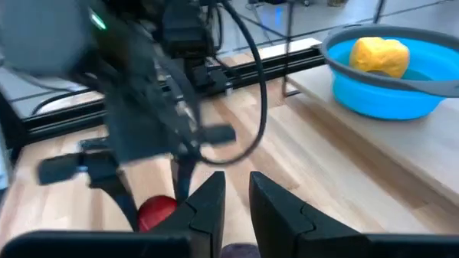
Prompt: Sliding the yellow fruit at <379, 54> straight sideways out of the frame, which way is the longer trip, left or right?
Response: left

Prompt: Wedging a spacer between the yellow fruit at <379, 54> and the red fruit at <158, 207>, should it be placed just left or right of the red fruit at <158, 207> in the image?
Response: right

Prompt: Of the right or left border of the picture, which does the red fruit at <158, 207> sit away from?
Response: right

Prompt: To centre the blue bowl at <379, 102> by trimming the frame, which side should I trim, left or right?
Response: left

